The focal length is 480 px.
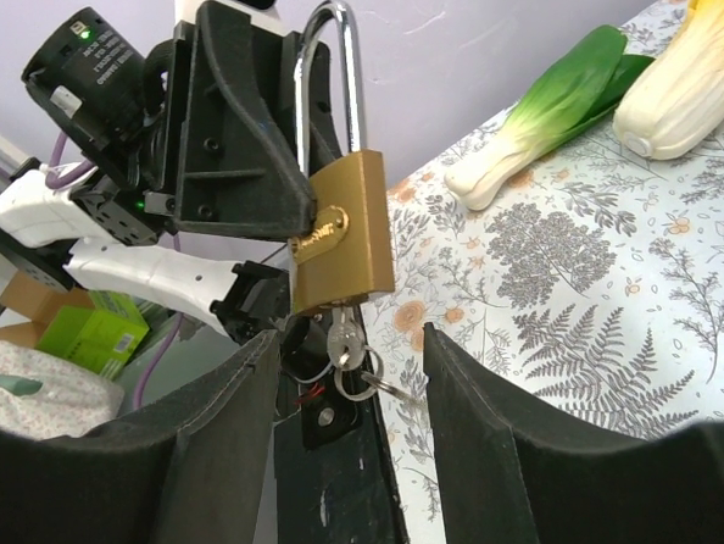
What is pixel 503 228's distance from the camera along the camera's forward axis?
0.513 m

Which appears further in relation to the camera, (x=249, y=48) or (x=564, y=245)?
(x=564, y=245)

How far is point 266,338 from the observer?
13.6 centimetres

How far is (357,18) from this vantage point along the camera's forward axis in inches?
24.28

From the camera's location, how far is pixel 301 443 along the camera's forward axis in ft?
1.613

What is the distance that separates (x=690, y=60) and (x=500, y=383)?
1.404 ft

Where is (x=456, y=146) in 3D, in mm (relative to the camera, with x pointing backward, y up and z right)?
(-676, 175, 133)

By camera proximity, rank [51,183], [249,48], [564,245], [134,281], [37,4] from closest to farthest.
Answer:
[249,48], [51,183], [564,245], [134,281], [37,4]

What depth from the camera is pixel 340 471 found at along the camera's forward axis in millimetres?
441

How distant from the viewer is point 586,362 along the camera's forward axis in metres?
0.363

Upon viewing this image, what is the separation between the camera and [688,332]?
33.4 centimetres

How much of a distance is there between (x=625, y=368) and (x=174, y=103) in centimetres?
33.7

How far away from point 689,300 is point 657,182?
133 millimetres

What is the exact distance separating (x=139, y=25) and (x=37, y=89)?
0.379 m

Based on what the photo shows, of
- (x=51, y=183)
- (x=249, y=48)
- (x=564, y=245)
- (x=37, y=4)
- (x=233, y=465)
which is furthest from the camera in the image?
(x=37, y=4)

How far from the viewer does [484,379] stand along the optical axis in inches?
4.06

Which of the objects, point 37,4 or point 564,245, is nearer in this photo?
point 564,245

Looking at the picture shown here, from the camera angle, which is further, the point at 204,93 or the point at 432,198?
the point at 432,198

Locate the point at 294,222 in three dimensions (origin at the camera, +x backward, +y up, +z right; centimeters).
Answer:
(-16.1, 1.7, -2.3)

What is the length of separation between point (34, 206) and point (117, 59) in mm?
226

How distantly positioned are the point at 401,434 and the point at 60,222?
360 millimetres

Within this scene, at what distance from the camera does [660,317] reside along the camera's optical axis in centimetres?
35.1

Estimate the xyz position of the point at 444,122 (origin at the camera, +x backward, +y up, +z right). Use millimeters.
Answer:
(-716, 222, 122)
